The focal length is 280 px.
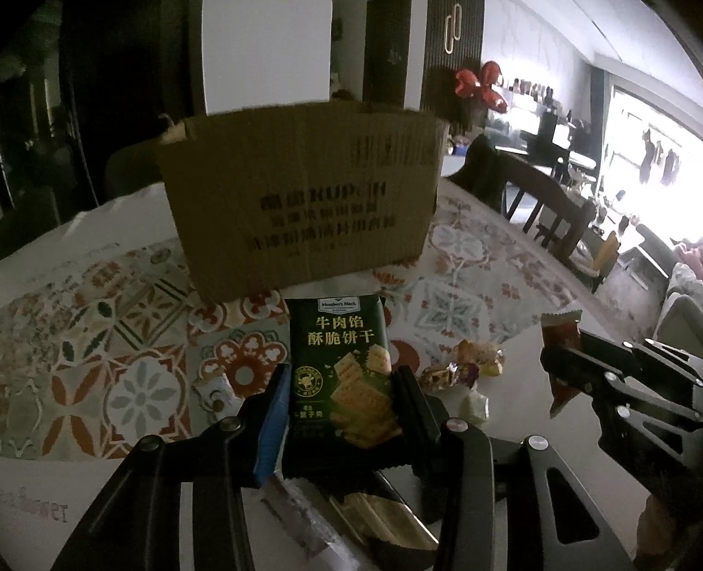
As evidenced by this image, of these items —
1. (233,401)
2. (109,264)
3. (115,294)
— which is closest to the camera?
(233,401)

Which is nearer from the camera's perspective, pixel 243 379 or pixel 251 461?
pixel 251 461

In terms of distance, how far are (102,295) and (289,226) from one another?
9.87 inches

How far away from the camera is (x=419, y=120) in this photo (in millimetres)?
192

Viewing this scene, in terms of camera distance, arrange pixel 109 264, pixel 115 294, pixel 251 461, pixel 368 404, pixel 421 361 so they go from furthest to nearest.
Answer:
pixel 109 264 > pixel 115 294 > pixel 421 361 > pixel 368 404 > pixel 251 461

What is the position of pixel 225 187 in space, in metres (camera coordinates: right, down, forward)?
(-0.086, -0.068, 0.172)

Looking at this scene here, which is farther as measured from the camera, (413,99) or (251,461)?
(413,99)

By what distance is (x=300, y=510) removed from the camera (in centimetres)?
11.1

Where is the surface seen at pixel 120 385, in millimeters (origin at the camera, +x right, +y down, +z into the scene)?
(-188, 79, 162)

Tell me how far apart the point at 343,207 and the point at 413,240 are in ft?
0.295

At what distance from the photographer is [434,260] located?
30.3cm

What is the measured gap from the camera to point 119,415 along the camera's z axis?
0.469 feet

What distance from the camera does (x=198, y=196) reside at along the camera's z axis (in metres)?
0.167

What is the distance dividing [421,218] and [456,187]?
285mm

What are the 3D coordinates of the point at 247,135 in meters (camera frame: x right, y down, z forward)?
(-0.065, -0.097, 0.155)

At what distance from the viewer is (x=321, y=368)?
0.118m

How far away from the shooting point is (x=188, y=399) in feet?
0.544

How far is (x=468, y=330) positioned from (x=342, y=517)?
0.180 metres

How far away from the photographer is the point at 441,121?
0.199 m

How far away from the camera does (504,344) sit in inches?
8.61

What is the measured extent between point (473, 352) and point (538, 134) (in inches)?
151.16

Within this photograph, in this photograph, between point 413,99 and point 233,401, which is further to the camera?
point 413,99

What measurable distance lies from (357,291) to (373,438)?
0.168m
